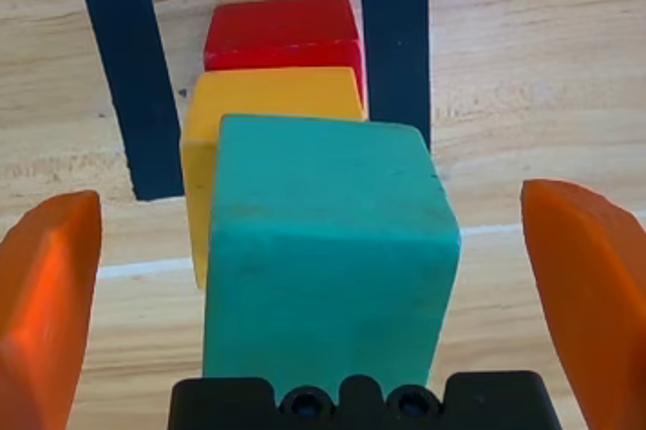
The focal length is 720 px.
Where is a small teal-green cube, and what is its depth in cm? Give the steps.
Location: (335, 241)
Opposite edges: (211, 252), (456, 268)
Apparent size = √((456 − 211)² + (268 − 252)²) = 246 px
Physical size ≈ 3.8 cm
Depth = focal length × physical size / apparent size = 720 × 3.8 / 246 = 11.1 cm
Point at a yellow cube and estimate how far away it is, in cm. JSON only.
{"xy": [319, 91], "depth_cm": 16.7}
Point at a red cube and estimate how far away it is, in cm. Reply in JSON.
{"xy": [308, 31], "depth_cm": 18.6}
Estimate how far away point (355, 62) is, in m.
0.179
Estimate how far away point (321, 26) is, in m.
0.189
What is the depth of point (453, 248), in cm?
11.0
